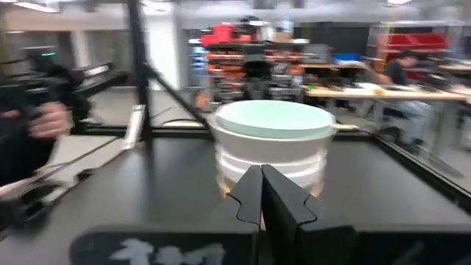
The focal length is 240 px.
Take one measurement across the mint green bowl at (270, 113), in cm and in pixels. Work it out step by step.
Real size ≈ 15.0 cm
Edges: (216, 119), (334, 119)
Size in the image = 334 − 216 = 118 px
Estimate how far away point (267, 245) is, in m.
0.331
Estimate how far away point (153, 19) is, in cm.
467.0
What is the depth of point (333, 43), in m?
4.125
